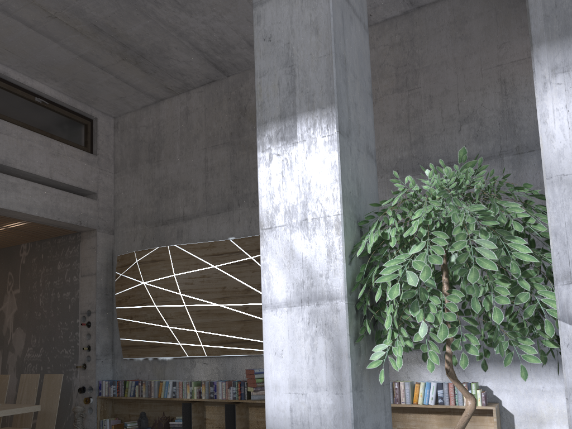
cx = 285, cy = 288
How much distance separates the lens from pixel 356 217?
2.16 m

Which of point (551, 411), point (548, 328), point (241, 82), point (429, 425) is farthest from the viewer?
point (241, 82)

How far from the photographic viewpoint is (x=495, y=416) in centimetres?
450

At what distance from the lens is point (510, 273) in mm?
1663

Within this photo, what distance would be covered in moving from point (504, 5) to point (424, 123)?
1.37 meters

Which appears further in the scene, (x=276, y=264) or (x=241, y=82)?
(x=241, y=82)

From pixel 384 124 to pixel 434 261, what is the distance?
14.2 feet

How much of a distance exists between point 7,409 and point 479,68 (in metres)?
6.09

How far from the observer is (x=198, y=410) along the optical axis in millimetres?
6365

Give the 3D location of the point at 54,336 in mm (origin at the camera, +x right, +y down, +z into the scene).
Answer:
(-3585, 747, 7584)

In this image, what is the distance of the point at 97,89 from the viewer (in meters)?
6.93

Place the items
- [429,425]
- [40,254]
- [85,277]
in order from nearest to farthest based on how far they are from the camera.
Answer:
[429,425] → [85,277] → [40,254]

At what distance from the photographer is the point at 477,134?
5.07 meters

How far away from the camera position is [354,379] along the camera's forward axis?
1975 millimetres

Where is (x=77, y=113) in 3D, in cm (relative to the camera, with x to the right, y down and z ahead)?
(-311, -262, 731)

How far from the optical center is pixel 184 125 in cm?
706

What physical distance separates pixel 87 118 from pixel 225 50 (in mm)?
2661

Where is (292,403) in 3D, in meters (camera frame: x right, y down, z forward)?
(0.03, 0.48, 2.06)

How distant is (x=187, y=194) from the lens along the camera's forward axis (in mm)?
6924

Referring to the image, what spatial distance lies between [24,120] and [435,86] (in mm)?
5282

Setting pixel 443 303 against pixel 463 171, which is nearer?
pixel 443 303

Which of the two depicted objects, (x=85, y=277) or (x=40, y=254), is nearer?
(x=85, y=277)

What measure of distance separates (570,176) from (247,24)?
503 cm
